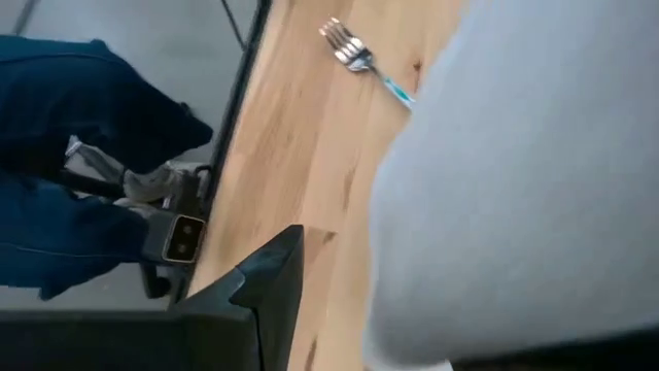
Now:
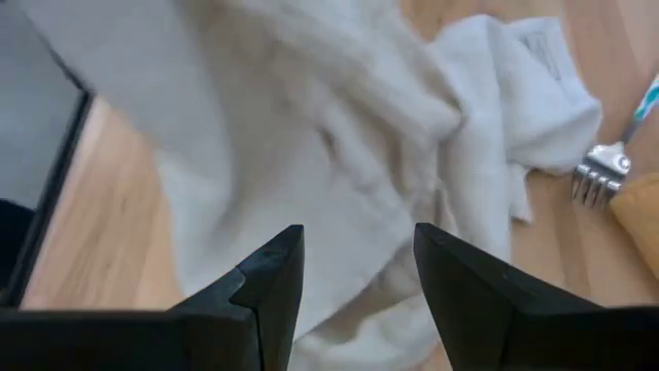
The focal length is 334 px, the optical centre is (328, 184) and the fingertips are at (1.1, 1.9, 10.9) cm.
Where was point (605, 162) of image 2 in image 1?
out of view
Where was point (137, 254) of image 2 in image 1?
[312, 132]
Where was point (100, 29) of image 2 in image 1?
out of view
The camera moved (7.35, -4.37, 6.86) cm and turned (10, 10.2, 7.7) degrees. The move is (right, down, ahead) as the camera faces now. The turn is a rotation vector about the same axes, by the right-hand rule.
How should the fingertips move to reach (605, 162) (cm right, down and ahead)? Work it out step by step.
Same point in image 1: out of view, so can't triangulate
Estimated depth ~ 24.4 cm
Right of the camera ~ 20.6 cm
Down from the camera ~ -1.7 cm
From the fingertips = (right, down, depth) - fingertips = (20.6, -1.7, 24.4) - (1.1, 1.9, 10.9) = (19.5, -3.6, 13.5) cm
Would closing now pinch that exact spot? no
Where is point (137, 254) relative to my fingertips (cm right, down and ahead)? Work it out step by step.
Same point in image 1: (312, 132)
Lens distortion: small
Without the rotation = (312, 132) rotated by (-10, -10.2, -7.7) degrees = (249, 197)
Shift in x = 249 - 137 = 112 px
Pixels from centre = 249 - 328 = -79 px
Depth = (focal length * move right - pixels from centre * move ahead) / shift = (334 * 7.35 - (-79) * 6.86) / 112 = (2454.9 - (-541.94)) / 112 = 2996.84 / 112 = 26.8 cm
Right of the camera = (x - centre x) * depth / focal length = (137 - 328) * 26.8 / 334 = -15.3 cm
Down from the camera = (y - centre y) * depth / focal length = (254 - 184) * 26.8 / 334 = 5.6 cm
From the fingertips = (right, down, depth) - fingertips = (-15.3, 5.6, 26.8) - (1.1, 1.9, 10.9) = (-16.4, 3.7, 15.9) cm
Would closing now pinch that exact spot? no
